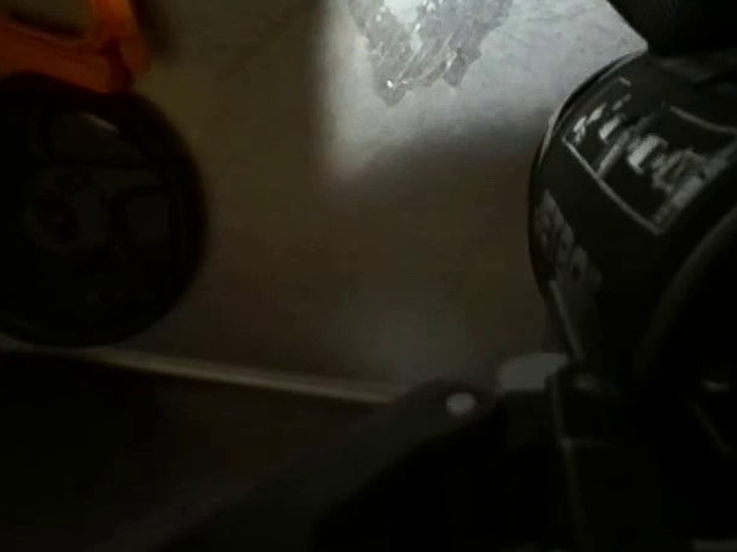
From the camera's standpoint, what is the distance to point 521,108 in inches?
12.45

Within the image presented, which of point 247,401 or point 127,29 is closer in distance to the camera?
point 127,29

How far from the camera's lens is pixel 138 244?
350 millimetres

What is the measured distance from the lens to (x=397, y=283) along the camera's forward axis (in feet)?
1.14

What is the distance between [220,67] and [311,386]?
130 mm

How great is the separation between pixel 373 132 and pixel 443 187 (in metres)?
0.03

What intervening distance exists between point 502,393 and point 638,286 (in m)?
0.03

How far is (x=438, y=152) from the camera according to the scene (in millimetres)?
327

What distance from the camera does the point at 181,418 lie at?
343mm

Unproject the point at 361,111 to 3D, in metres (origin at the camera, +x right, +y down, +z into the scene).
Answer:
(-0.002, -0.060, 0.326)

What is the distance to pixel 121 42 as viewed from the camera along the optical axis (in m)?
0.31

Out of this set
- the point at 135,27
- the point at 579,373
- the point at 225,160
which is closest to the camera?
the point at 579,373

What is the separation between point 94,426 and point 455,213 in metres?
0.15

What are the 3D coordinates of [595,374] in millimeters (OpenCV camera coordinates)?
(33, 14, 128)

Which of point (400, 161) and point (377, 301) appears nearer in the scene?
point (400, 161)

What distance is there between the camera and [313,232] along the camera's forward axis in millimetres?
345

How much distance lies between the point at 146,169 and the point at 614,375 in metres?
0.24

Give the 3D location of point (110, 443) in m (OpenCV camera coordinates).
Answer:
(-0.090, 0.059, 0.325)

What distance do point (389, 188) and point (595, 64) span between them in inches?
3.44

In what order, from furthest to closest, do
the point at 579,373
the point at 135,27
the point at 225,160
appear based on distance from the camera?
the point at 225,160
the point at 135,27
the point at 579,373

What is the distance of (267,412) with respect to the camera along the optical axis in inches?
13.78

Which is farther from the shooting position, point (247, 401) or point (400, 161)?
point (247, 401)

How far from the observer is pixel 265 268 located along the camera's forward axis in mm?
353
